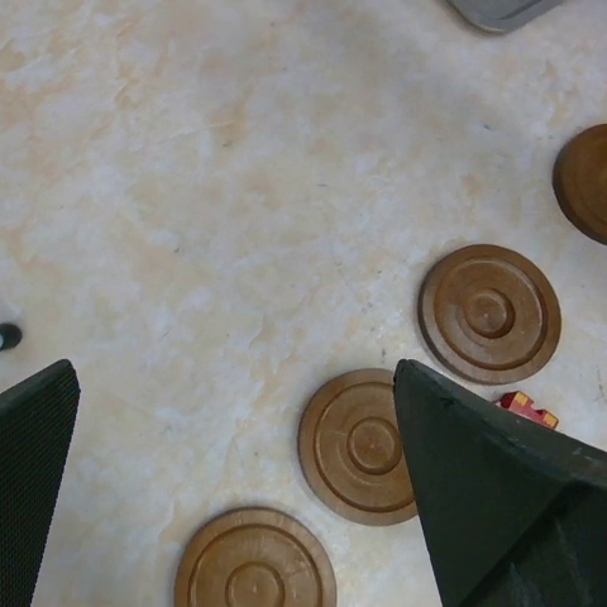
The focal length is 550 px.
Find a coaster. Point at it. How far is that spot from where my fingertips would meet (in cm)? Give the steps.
Where the fingertips would meet: pixel (235, 374), depth ≈ 14.9 cm
Coaster: pixel (354, 468), depth ≈ 38.6 cm
Ahead = object depth - fingertip depth = 38.6 - 14.9 = 23.7 cm
Right of the fingertips ≈ 8.5 cm
Down from the fingertips ≈ 9.8 cm
Distance = √(ahead² + right² + down²) = √(23.7² + 8.5² + 9.8²) = 27.0 cm
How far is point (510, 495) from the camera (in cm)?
8.8
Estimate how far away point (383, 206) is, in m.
0.443
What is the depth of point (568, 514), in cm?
7.3
